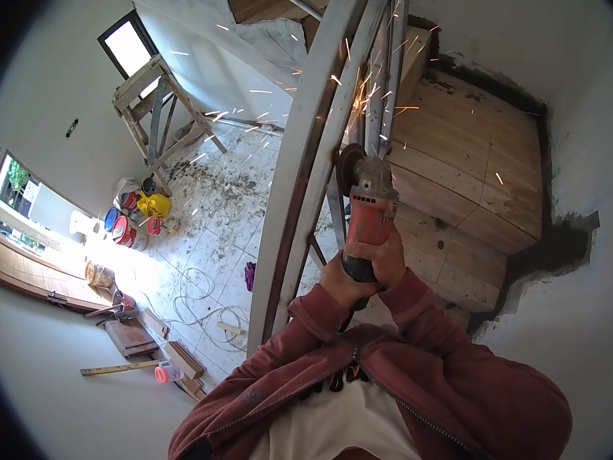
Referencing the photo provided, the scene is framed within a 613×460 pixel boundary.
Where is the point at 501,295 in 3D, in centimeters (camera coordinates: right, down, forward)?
(81.9, 28.2, 72.0)

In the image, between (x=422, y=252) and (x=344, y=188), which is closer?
(x=344, y=188)

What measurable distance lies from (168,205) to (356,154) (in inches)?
99.23

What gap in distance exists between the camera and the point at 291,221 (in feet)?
0.976

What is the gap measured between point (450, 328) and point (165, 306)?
7.978 ft

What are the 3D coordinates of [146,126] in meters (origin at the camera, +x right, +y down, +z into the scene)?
(-1.682, -1.049, 1.852)

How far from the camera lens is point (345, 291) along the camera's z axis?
333mm

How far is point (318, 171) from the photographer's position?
351 mm

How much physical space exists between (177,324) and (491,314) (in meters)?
2.377

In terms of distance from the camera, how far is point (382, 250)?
312 mm

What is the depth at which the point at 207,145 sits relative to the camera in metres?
2.602

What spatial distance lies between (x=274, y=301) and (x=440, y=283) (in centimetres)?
74.5

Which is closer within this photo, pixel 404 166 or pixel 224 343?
pixel 404 166

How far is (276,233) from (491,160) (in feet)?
3.013

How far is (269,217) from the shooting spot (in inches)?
11.36

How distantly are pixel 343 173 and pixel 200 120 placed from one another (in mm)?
2277

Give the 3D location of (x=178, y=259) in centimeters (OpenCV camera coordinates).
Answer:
(-128.5, 28.5, 209.8)

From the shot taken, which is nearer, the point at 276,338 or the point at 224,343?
the point at 276,338

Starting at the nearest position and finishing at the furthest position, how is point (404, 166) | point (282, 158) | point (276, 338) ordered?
point (282, 158), point (276, 338), point (404, 166)

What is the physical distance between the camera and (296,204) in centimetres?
28.7

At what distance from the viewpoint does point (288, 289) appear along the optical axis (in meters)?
0.449

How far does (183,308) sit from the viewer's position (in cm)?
191.0

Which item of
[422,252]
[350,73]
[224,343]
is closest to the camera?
[350,73]
